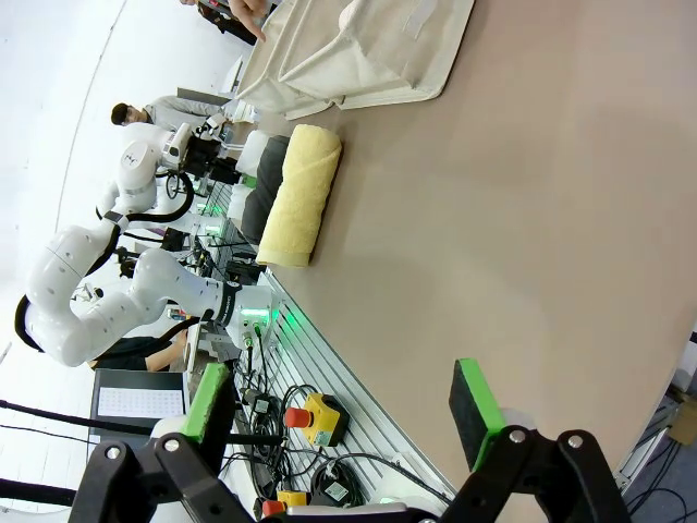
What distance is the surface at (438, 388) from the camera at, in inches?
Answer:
Around 12.8in
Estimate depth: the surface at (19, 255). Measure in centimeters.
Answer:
Around 410.7cm
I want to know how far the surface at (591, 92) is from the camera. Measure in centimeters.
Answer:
Around 24.0cm
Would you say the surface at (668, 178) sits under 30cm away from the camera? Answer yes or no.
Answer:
Yes
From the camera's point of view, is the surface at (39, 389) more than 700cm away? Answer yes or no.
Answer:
No
